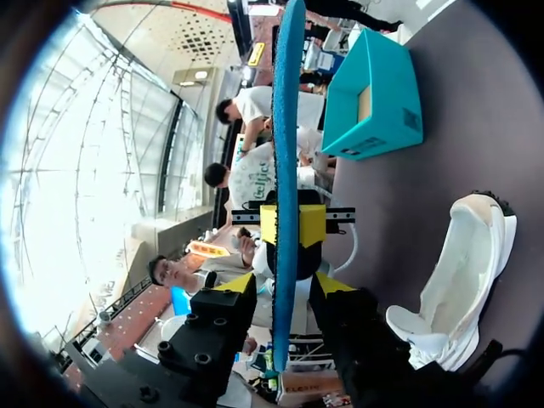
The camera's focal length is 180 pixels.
Give the depth of point (186,239) relative to the camera. Answer: Approx. 5.75 metres
What's the z-distance of point (208,65) from the camera? Answer: Approx. 4.24 metres
From the camera, how far is point (195,189)? Answer: Approx. 6.71 metres
What distance is point (226,88) from the camera at? Answer: Approx. 5.43 metres
Quick sanity check: point (305,338) more than 4 metres out from the camera? Return a boolean. Answer: False
